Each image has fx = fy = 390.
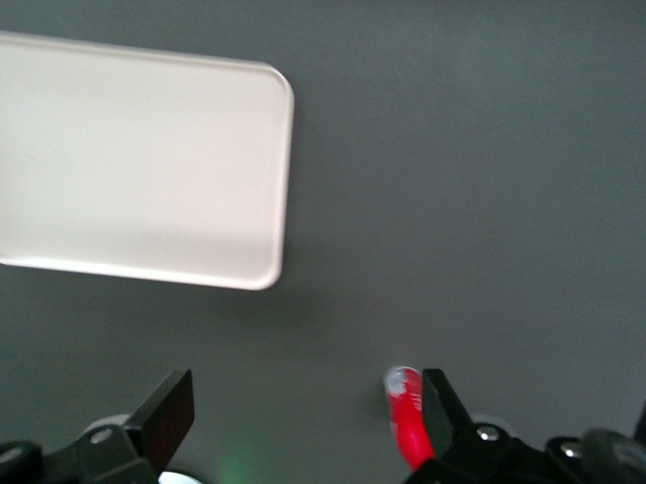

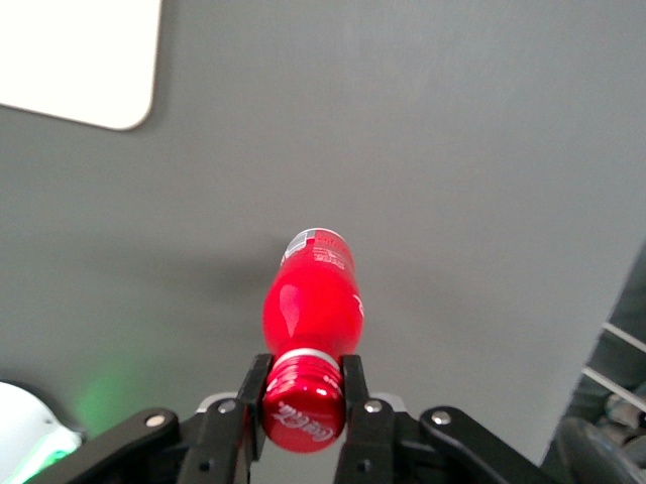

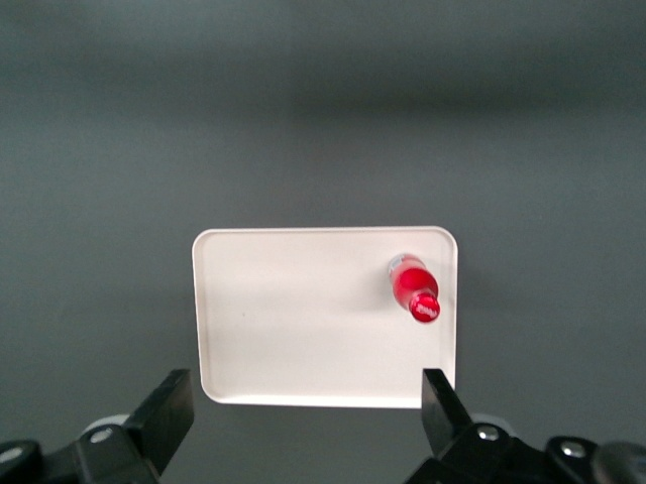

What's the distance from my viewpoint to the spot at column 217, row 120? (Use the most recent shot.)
53.9 centimetres.
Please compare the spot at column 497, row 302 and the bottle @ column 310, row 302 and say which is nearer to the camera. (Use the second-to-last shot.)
The bottle @ column 310, row 302.
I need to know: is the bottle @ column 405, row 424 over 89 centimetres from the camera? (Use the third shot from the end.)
No.
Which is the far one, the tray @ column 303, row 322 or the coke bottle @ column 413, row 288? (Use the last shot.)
The tray.
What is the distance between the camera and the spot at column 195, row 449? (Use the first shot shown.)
57.6 centimetres.
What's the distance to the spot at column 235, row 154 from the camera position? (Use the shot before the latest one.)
38.6 centimetres.
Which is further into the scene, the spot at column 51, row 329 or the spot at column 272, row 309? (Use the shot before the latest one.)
The spot at column 51, row 329.
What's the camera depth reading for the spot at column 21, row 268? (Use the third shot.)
57.9 centimetres.
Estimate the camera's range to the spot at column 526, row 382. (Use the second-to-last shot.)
47.9 centimetres.
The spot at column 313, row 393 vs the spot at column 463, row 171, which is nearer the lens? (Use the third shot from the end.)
The spot at column 463, row 171.
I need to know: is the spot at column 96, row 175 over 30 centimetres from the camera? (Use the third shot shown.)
Yes.
